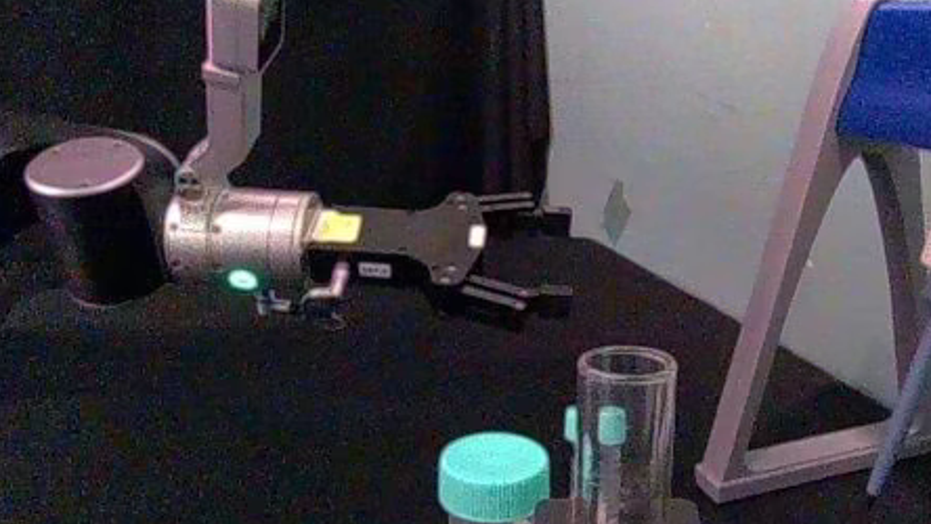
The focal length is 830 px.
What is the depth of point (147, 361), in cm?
64.2
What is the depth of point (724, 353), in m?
0.666
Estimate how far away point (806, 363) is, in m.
0.644
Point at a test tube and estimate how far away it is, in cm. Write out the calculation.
Location: (609, 407)
Endpoints: (584, 517), (662, 520)
Size in the image = sqrt((662 - 584)^2 + (520 - 517)^2) = 78 px
True size: about 1.3 cm
Depth = focal length * true size / size in the image = 830 * 1.3 / 78 = 13.8 cm
